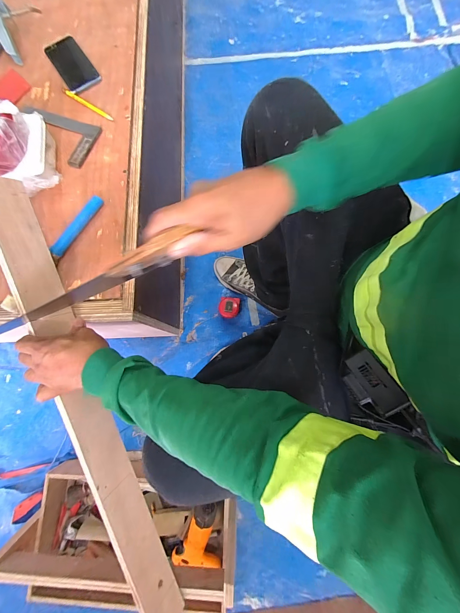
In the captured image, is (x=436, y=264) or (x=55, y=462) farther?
(x=55, y=462)

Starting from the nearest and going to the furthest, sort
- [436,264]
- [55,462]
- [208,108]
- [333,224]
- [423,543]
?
1. [423,543]
2. [436,264]
3. [333,224]
4. [55,462]
5. [208,108]

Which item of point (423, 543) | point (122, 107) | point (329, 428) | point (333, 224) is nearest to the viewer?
point (423, 543)

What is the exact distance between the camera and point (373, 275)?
312 mm

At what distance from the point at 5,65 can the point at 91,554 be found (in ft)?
3.77

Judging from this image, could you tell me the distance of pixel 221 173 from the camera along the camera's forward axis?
34.11 inches

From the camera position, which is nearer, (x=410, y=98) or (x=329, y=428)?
(x=329, y=428)

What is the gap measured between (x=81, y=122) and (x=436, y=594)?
2.578 ft

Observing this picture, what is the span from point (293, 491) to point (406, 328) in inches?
7.42

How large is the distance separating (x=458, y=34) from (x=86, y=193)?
4.687 feet

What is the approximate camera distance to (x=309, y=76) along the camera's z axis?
3.047ft

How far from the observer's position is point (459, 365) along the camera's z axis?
0.18m

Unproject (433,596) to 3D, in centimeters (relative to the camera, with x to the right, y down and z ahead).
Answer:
(10.0, 14.2, 12.0)

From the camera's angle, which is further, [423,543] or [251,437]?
[251,437]

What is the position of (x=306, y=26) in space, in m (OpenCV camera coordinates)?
(0.303, -1.114, 0.975)

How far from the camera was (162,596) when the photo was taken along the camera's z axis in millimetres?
410

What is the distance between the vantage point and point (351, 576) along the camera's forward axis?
15.4 cm

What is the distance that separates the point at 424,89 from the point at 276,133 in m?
0.17

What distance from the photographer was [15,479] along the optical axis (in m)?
0.67

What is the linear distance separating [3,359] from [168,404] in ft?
2.61

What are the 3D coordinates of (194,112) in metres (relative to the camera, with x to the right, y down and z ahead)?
(-0.130, -0.716, 0.904)

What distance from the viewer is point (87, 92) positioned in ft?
1.74

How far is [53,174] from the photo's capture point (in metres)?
0.48
